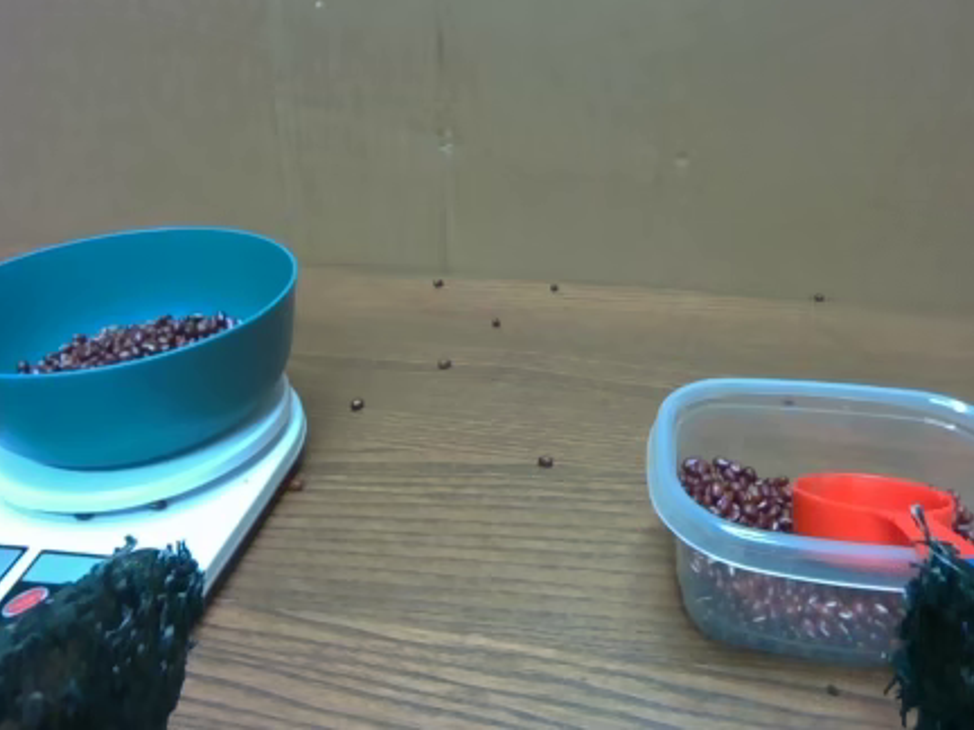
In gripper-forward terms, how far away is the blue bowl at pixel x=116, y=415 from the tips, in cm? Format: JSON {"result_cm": 18.7}
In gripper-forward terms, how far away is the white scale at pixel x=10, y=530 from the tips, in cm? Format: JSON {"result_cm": 17.9}
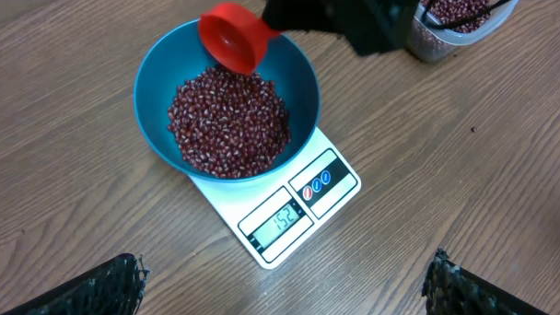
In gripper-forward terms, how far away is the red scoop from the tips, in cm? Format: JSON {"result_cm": 22.4}
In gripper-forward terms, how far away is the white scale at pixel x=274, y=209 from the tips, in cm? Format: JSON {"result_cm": 20.3}
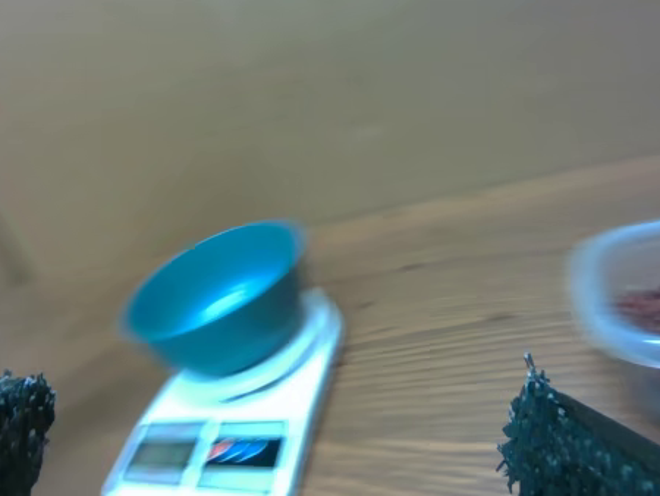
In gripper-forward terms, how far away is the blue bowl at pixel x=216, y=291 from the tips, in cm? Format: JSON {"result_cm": 34.7}
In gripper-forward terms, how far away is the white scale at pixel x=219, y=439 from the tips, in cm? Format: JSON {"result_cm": 18.2}
